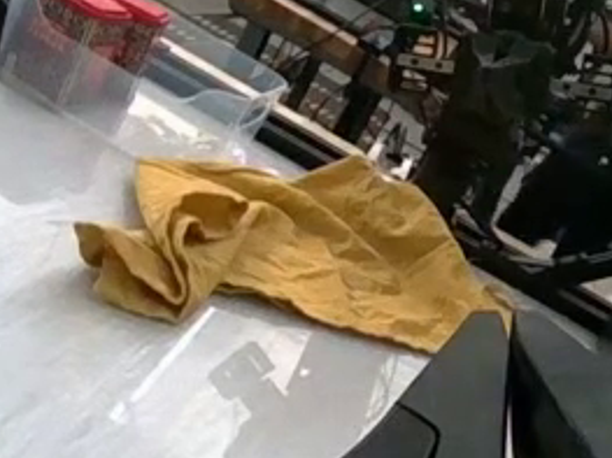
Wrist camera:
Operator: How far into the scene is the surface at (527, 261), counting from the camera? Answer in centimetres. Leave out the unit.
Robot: 75.2
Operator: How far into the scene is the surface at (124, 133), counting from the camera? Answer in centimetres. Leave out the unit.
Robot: 61.6
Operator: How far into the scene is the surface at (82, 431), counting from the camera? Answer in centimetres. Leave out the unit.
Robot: 33.7
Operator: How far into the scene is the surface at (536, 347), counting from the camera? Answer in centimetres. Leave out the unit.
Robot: 8.7
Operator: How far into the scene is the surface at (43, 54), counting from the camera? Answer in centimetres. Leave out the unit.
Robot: 60.0
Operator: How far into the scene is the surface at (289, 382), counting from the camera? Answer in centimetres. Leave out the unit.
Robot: 43.2
